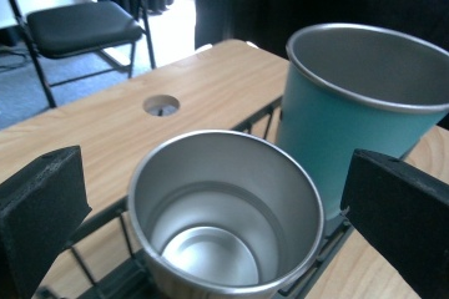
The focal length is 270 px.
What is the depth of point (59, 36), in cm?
90.3
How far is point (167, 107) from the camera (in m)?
0.378
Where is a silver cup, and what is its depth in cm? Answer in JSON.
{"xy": [226, 207], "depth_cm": 17.2}
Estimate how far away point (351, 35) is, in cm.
16.5
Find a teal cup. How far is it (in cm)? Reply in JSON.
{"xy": [369, 90], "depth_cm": 17.3}
